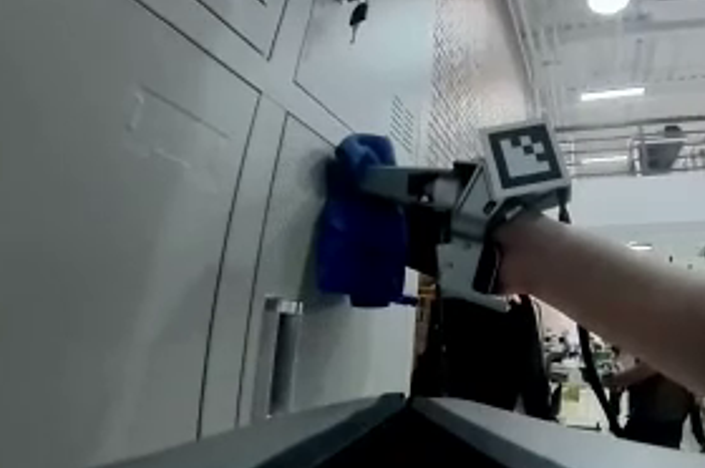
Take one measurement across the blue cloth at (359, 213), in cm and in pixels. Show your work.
Actual span: about 16.0 cm
Edge pixels: (357, 134), (363, 305)
Span in pixels = sqrt((363 - 357)^2 + (305 - 134)^2) = 171 px
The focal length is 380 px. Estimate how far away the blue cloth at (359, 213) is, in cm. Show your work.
Depth = focal length * actual span / span in pixels = 380 * 16.0 / 171 = 35.6 cm
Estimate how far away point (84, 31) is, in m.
0.149
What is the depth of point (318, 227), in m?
0.325
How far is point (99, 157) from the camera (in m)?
0.161
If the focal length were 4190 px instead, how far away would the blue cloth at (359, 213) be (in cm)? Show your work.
Depth = focal length * actual span / span in pixels = 4190 * 16.0 / 171 = 392.0 cm
